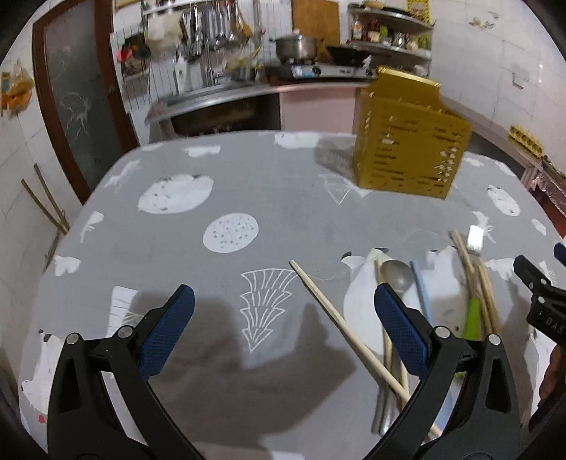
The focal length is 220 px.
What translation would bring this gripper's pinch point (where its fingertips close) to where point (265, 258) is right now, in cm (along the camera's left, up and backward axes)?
(1.6, 0.3, -7.9)

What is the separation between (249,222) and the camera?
0.799ft

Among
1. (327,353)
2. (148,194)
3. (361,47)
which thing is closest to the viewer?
(327,353)

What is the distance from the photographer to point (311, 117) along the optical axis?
3.585ft

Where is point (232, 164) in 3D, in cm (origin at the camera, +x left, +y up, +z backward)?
(8.1, 9.8, -33.4)

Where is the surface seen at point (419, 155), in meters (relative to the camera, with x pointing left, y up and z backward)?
(-0.179, 0.091, -0.235)

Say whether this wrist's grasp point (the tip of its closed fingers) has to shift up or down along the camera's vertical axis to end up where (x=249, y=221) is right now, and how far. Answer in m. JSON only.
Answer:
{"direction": "up", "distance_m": 0.040}

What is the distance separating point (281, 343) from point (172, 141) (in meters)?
0.461

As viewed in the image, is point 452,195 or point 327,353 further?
point 452,195

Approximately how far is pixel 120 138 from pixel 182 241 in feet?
4.681

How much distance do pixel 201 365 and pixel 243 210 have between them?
0.176 meters

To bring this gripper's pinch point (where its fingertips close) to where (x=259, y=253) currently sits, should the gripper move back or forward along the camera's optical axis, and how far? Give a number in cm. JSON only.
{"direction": "forward", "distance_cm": 8.3}

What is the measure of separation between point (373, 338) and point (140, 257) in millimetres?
248

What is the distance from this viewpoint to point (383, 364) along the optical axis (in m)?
0.131

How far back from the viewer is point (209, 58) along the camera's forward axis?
99.4cm

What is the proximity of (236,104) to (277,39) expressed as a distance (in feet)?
1.686

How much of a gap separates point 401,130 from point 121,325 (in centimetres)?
37.1

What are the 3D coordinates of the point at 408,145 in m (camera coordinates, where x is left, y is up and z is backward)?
(-0.158, 0.101, -0.229)

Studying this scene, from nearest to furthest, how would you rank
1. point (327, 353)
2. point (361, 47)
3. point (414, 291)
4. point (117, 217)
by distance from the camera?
point (327, 353) < point (414, 291) < point (117, 217) < point (361, 47)

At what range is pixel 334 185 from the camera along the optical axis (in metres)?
0.287

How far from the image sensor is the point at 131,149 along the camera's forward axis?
1.167m

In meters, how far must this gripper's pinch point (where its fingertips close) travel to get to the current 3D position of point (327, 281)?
0.073

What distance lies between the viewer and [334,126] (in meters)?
1.218

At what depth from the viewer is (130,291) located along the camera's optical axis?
177mm

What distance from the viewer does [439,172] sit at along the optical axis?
9.65 inches

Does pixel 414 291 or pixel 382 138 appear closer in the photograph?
pixel 414 291
